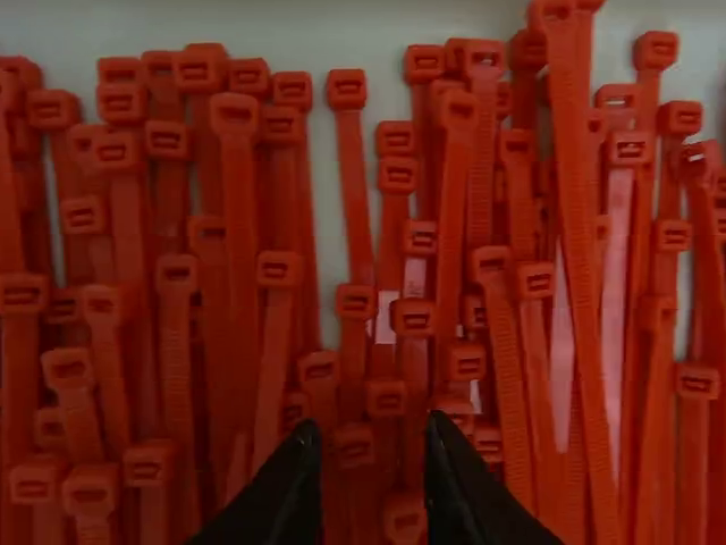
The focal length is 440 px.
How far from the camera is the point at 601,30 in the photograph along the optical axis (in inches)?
4.41

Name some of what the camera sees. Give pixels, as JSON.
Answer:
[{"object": "tie heads", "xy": [416, 307]}]

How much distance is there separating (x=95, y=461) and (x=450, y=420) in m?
0.07

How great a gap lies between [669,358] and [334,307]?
0.08 meters

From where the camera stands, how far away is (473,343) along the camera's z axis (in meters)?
0.10

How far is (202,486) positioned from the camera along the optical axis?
0.10 metres

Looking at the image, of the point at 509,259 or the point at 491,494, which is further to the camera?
the point at 509,259

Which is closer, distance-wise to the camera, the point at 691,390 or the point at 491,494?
the point at 491,494

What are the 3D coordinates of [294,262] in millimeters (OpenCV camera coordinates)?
(-18, -3, 100)

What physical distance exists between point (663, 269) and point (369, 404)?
0.08 meters

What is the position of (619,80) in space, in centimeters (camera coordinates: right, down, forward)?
(6.4, -5.1, 11.4)

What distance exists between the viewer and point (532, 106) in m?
0.11

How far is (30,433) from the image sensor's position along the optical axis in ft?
0.30

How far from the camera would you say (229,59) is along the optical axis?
0.10m

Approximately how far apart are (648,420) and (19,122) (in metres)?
0.16

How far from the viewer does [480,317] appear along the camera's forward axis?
10.5 cm

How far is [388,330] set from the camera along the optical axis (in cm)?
10.5
